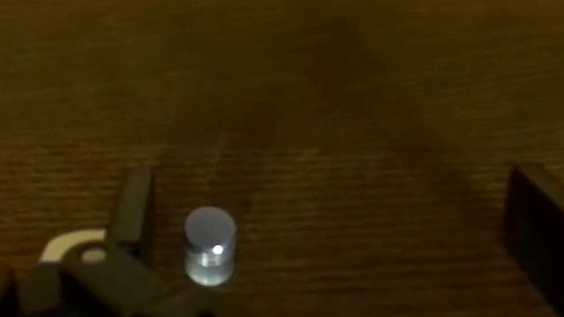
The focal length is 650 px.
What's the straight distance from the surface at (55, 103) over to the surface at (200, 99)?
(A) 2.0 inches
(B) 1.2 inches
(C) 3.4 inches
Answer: A
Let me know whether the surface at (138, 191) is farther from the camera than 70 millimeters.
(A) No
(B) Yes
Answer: B
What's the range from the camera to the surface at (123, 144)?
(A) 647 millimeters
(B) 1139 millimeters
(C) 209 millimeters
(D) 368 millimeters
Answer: C
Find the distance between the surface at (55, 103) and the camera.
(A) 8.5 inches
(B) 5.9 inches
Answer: A
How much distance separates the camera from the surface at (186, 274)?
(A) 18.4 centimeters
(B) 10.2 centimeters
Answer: A
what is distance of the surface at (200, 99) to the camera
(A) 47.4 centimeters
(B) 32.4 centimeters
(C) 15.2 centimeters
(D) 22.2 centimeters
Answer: D
